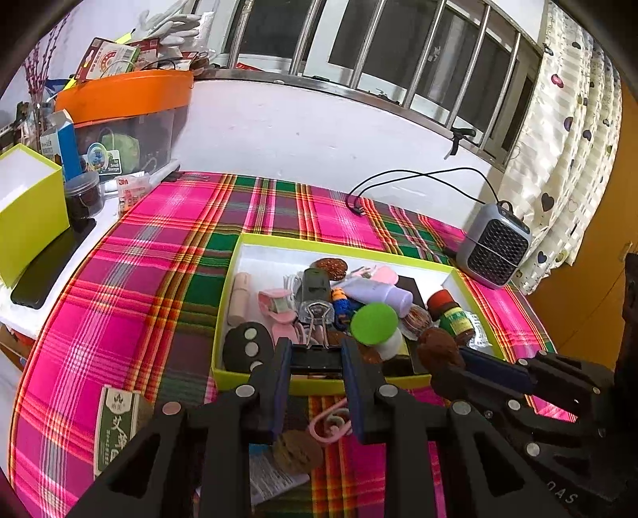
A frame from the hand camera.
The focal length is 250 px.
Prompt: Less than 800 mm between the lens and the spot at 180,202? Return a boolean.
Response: true

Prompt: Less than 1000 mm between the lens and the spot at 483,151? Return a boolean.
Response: true

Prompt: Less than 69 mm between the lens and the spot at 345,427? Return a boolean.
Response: false

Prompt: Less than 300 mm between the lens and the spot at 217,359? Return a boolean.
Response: true

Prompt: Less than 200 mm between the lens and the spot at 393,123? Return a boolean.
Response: false

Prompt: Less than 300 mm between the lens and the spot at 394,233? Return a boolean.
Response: false

